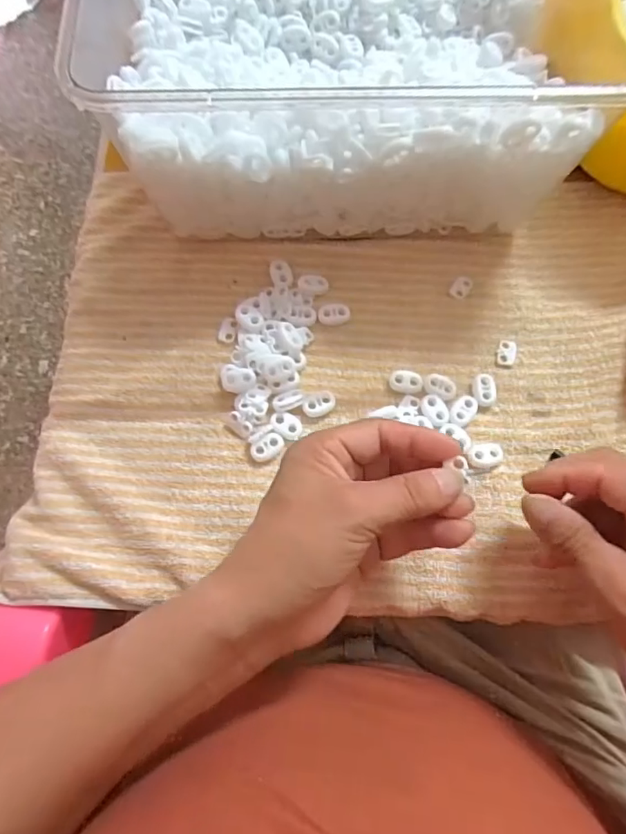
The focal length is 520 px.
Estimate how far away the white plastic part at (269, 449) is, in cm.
33.5
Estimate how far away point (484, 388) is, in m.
0.351
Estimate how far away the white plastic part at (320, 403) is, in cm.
34.8
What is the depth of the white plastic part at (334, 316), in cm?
36.9
